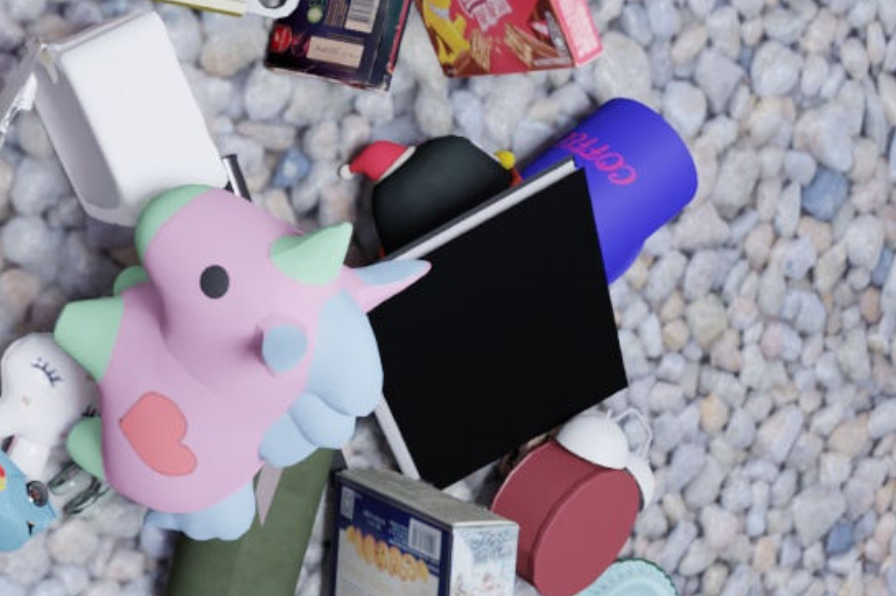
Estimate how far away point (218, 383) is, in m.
0.678
